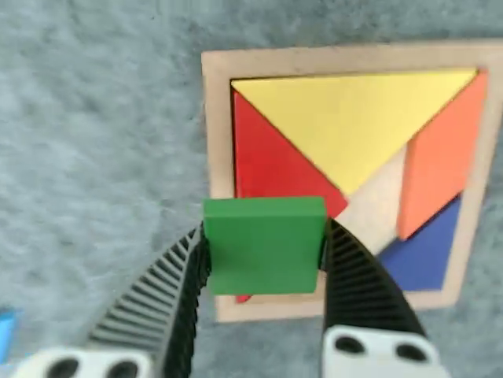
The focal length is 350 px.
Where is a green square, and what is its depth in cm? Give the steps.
Pixel: (264, 240)
Edges: (209, 247), (320, 244)
Apparent span = sqrt((320 - 209)^2 + (247 - 244)^2) = 111 px
Actual span ≈ 3.7 cm
Depth = focal length * actual span / apparent span = 350 * 3.7 / 111 = 11.7 cm
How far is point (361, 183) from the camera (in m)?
0.154
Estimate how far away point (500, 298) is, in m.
0.191
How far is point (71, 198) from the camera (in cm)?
15.8
